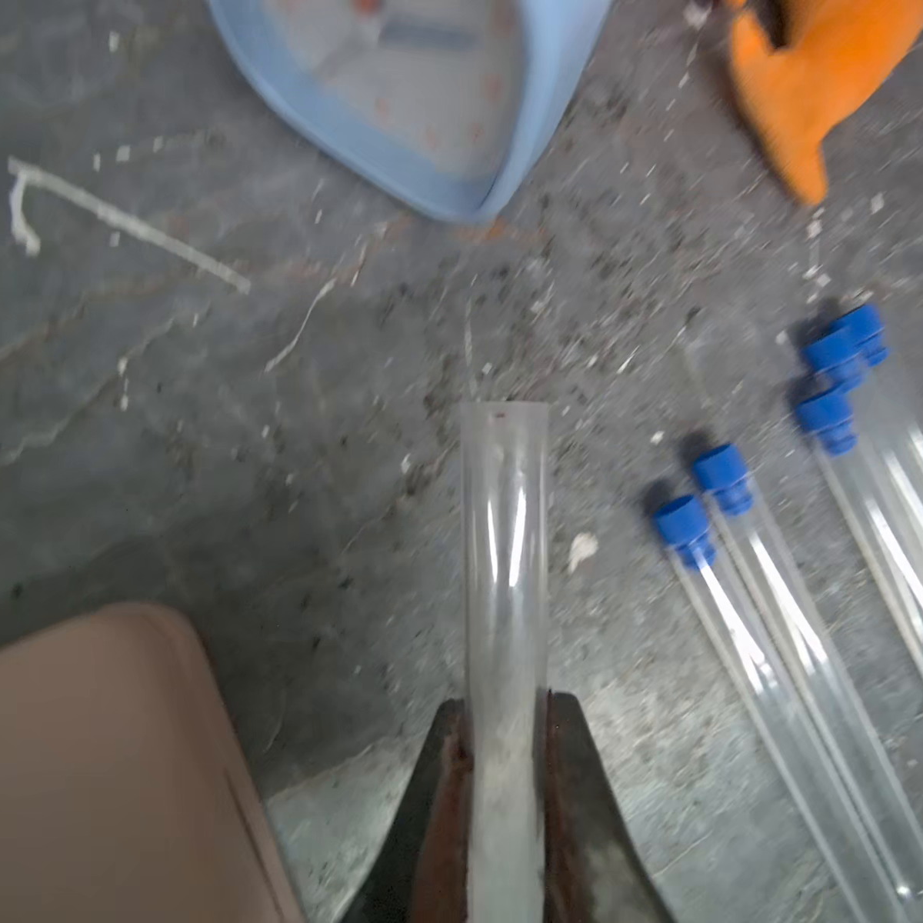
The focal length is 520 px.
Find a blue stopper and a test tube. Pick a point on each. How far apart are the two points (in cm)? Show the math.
Blue stopper: at (721, 472), depth ≈ 17.1 cm
Test tube: at (706, 571), depth ≈ 17.7 cm
Gap in the image plane ≈ 3.2 cm
Depth gap = 17.7 - 17.1 = 0.6 cm
Total distance = √(gap in the image plane² + depth gap²) = √(3.2² + 0.6²) = 3.3 cm
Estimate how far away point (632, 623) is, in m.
0.17
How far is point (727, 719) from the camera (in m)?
0.17
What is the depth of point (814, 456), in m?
0.19
